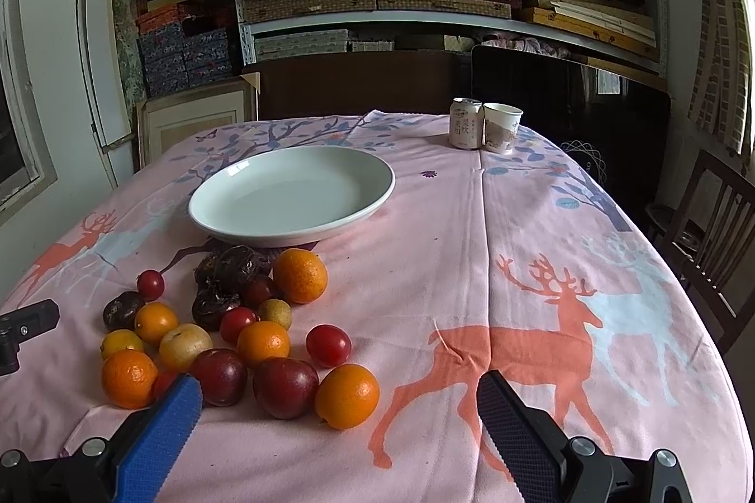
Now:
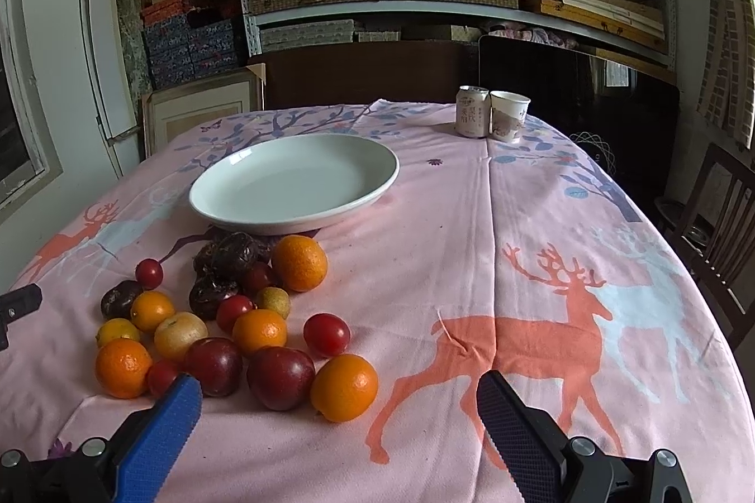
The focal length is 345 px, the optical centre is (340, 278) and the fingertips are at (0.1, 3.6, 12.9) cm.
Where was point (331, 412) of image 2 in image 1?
[335, 420]
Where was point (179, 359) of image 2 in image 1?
[184, 370]
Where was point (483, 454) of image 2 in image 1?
[480, 457]
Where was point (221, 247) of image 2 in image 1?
[223, 259]
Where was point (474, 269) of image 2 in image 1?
[469, 280]
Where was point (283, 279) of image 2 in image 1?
[284, 292]
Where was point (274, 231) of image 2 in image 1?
[272, 243]
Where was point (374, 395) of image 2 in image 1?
[376, 403]
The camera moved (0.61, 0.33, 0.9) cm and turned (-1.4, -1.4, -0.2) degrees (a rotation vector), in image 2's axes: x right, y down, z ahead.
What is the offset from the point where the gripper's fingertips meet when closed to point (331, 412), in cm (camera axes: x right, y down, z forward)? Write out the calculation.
Same point in image 1: (335, 420)
Lens distortion: small
With the camera's turn undone = (335, 420) rotated by (1.4, 1.4, 0.2) degrees = (343, 410)
Disparity in x = 343 − 331 = 12 px
Pixels from centre = 343 − 340 = 3 px
Depth = (focal length × move right − pixels from centre × move ahead) ÷ disparity = (345 × 0.61 − 3 × 0.9) ÷ 12 = (210.45 − 2.7) ÷ 12 = 207.75 ÷ 12 = 17.3 cm
Right of the camera ≈ -0.5 cm
Down from the camera ≈ 7.1 cm
Offset = (right, down, depth) − fingertips = (-0.5, 7.1, 17.3) − (0.1, 3.6, 12.9) = (-0.6, 3.5, 4.4) cm
Between the fingers? no
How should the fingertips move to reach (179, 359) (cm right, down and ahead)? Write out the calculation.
Same point in image 1: (184, 370)
Lens distortion: noticeable, but triangulation still works here
With the camera's turn undone = (184, 370) rotated by (1.4, 1.4, 0.2) degrees = (195, 360)
Disparity in x = 195 − 179 = 16 px
Pixels from centre = 195 − 340 = -145 px
Depth = (focal length × move right − pixels from centre × move ahead) ÷ disparity = (345 × 0.61 − (-145) × 0.9) ÷ 16 = (210.45 − (-130.5)) ÷ 16 = 340.95 ÷ 16 = 21.3 cm
Right of the camera ≈ -11.1 cm
Down from the camera ≈ 5.5 cm
Offset = (right, down, depth) − fingertips = (-11.1, 5.5, 21.3) − (0.1, 3.6, 12.9) = (-11.2, 1.9, 8.4) cm
Between the fingers? no
